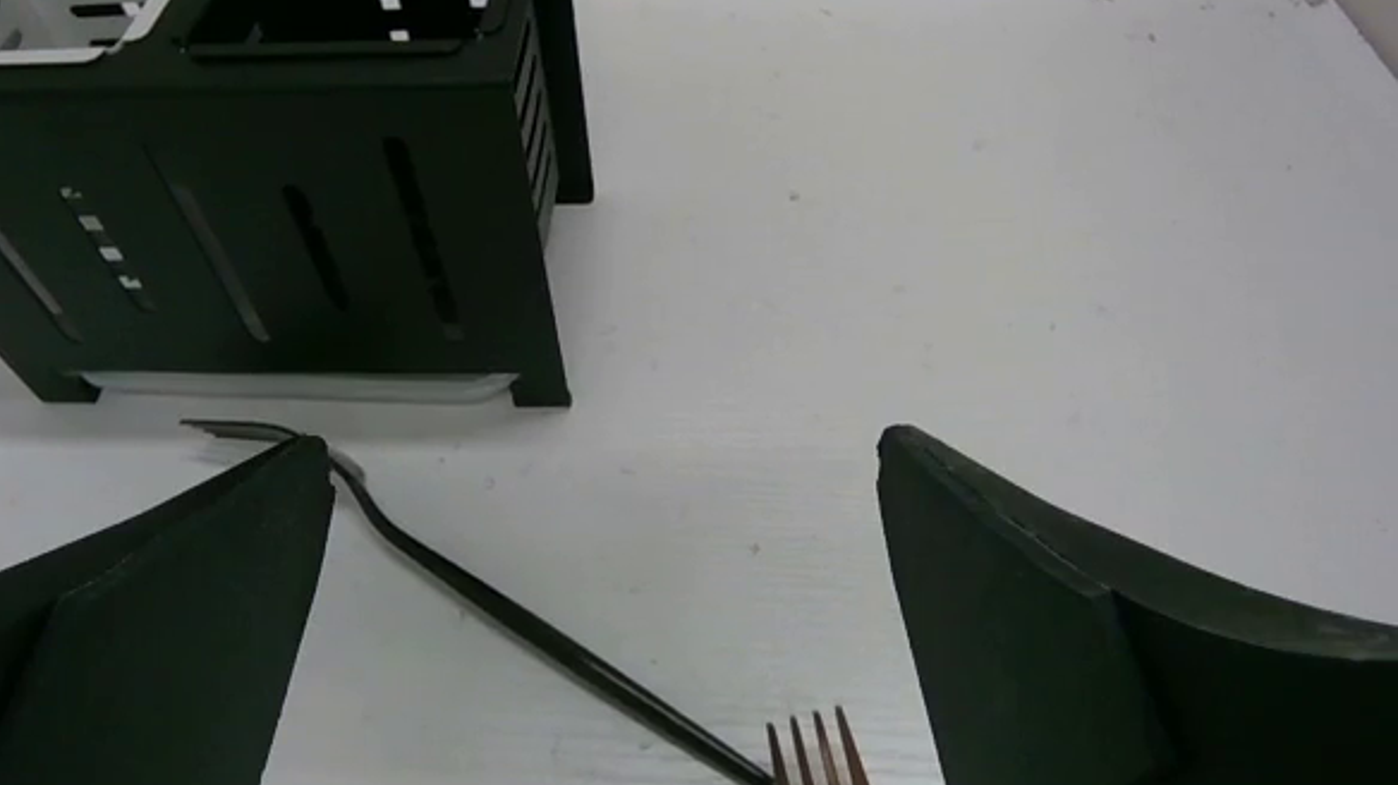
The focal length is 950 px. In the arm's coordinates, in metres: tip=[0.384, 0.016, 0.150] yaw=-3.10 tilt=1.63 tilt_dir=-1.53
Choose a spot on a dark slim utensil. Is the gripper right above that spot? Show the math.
Dark slim utensil: pixel (580, 664)
Spot straight below the gripper: (649, 752)
Error right in the image ≈ -0.018 m
Error up in the image ≈ 0.023 m
Image right, in the arm's axes = (cos(yaw), sin(yaw)) = (cos(-3.10), sin(-3.10)) = (-0.999, -0.042)
Image up, in the arm's axes = (-sin(yaw), cos(yaw)) = (0.042, -0.999)
Move = error right × image right + error up × image up = -0.018 × (-0.999, -0.042) + 0.023 × (0.042, -0.999) = (0.019, -0.022) m
New position = tip + move = (0.384, 0.016) + (0.019, -0.022) = (0.403, -0.006) m
Distance to move = √(0.019² + (-0.022)²) = 0.029 m
Lined up (within 0.02 m)? 0.029 ≥ 0.02, so no
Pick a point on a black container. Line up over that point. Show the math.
Black container: pixel (252, 130)
Spot straight below the gripper: (649, 752)
Error right in the image ≈ -0.094 m
Error up in the image ≈ 0.115 m
Image right, in the arm's axes = (cos(yaw), sin(yaw)) = (cos(-3.10), sin(-3.10)) = (-0.999, -0.042)
Image up, in the arm's axes = (-sin(yaw), cos(yaw)) = (0.042, -0.999)
Move = error right × image right + error up × image up = -0.094 × (-0.999, -0.042) + 0.115 × (0.042, -0.999) = (0.099, -0.111) m
New position = tip + move = (0.384, 0.016) + (0.099, -0.111) = (0.483, -0.095) m
Distance to move = √(0.099² + (-0.111)²) = 0.149 m
Lined up to begin with (within 0.02 m)? 0.149 ≥ 0.02, so no
